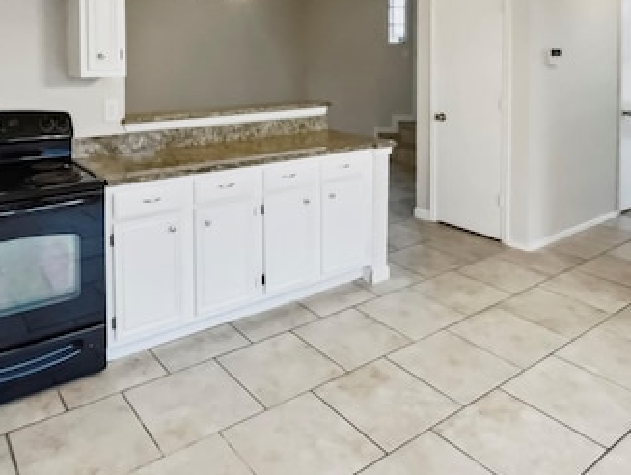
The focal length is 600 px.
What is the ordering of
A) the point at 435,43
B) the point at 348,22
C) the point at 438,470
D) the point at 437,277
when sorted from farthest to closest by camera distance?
1. the point at 348,22
2. the point at 435,43
3. the point at 437,277
4. the point at 438,470

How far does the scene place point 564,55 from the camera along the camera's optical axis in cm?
465

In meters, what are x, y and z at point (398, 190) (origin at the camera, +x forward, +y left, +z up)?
(6.59, -0.87, 0.54)

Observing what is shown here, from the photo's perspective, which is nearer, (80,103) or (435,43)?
(80,103)

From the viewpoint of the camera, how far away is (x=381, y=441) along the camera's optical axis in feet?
7.94

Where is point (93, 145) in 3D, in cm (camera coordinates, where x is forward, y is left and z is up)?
(307, 120, 49)

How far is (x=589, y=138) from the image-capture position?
5.10 m

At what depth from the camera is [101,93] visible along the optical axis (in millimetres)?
3057

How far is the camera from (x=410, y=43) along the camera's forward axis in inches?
306

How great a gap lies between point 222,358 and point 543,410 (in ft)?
4.59

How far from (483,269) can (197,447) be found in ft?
8.34

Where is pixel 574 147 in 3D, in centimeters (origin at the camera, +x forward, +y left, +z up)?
(496, -203, 74)

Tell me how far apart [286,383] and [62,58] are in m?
1.96

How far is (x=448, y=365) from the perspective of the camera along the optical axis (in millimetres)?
2985

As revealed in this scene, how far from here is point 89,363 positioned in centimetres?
268

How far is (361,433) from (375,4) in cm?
672

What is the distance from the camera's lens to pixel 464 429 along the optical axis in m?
2.52

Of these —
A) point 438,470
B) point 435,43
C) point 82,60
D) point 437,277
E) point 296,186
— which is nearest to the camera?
point 438,470

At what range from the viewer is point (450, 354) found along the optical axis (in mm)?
3089

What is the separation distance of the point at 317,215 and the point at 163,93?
17.2ft

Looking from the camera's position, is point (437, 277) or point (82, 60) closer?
point (82, 60)

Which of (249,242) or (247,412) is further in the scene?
(249,242)

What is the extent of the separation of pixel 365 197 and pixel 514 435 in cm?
161
